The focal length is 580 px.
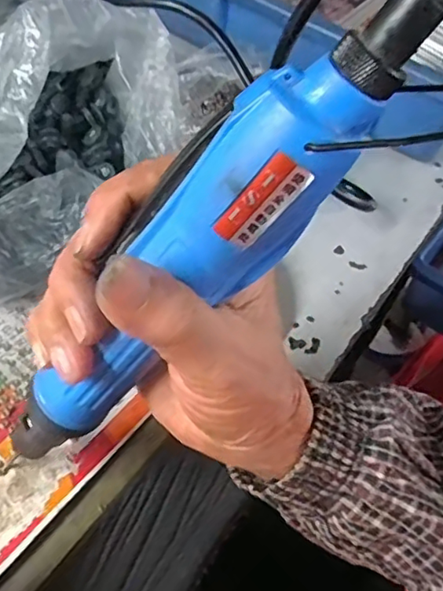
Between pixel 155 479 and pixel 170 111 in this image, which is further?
pixel 170 111

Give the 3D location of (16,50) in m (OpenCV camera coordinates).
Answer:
(-0.128, -0.153, 0.352)

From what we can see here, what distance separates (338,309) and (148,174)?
0.212 metres

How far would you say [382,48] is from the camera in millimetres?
138

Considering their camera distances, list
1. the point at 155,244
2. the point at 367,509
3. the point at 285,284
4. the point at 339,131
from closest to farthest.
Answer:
the point at 339,131 → the point at 155,244 → the point at 367,509 → the point at 285,284

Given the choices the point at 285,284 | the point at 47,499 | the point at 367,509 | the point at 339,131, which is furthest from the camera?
the point at 285,284

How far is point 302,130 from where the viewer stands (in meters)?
0.143

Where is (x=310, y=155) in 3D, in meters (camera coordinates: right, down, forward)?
(0.022, -0.035, 0.145)

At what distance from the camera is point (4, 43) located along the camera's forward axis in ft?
1.147

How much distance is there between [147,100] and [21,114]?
81 mm

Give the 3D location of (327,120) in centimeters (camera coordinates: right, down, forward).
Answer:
(2.6, -4.3, 14.5)

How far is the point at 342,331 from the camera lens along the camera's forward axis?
0.361 m

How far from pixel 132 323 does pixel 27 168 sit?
0.826 feet

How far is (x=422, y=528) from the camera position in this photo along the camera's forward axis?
9.48 inches

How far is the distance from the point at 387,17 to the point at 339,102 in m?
0.021

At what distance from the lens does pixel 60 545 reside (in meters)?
0.264

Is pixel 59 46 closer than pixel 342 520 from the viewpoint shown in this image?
No

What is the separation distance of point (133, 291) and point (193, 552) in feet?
0.538

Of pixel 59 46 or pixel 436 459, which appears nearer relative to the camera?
pixel 436 459

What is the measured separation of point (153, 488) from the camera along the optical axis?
0.279 m

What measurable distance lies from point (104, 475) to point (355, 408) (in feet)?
0.414

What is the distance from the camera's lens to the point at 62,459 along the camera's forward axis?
0.946 ft

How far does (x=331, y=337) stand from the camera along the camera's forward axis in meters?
0.356
